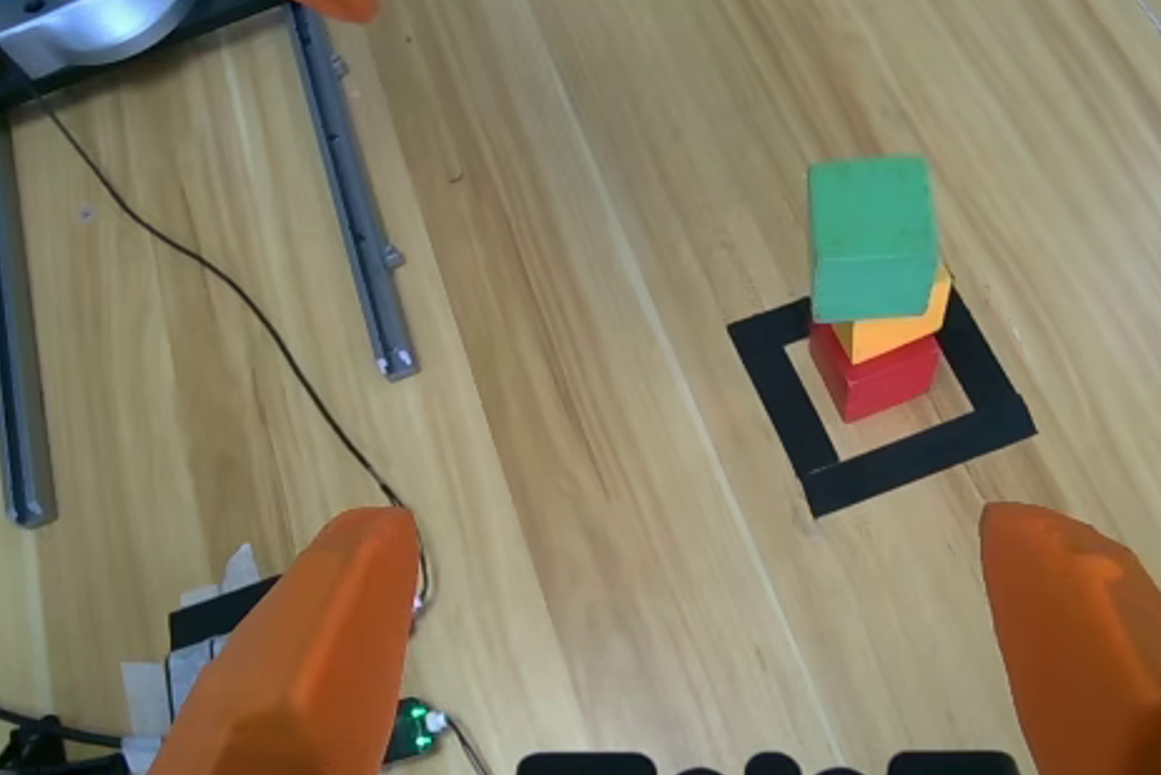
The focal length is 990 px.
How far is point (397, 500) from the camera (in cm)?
44.5
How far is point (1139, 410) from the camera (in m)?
0.413
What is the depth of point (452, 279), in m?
0.483
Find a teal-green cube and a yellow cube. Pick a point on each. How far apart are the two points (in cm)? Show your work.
Teal-green cube: pixel (876, 244), depth ≈ 32.2 cm
Yellow cube: pixel (866, 339), depth ≈ 37.1 cm
Gap across the image ≈ 2.5 cm
Depth gap = 37.1 − 32.2 = 4.9 cm
Distance = √(gap across the image² + depth gap²) = √(2.5² + 4.9²) = 5.5 cm
